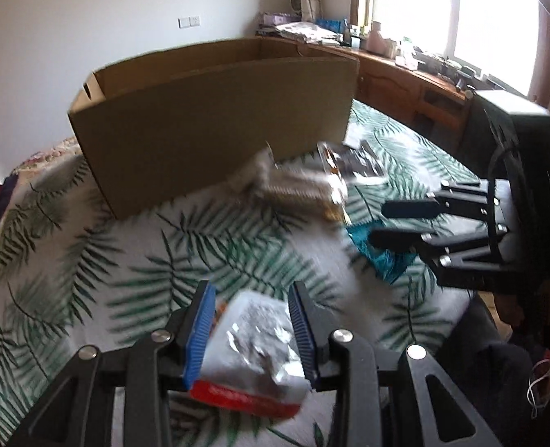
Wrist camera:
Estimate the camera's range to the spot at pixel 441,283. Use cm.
Around 12.6 cm
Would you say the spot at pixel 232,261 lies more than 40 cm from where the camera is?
No
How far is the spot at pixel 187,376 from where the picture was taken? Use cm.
Around 6.4 cm
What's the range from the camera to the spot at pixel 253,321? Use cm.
Around 13.9 cm
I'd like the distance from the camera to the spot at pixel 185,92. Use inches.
Around 6.7 in
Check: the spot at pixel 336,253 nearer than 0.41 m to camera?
Yes
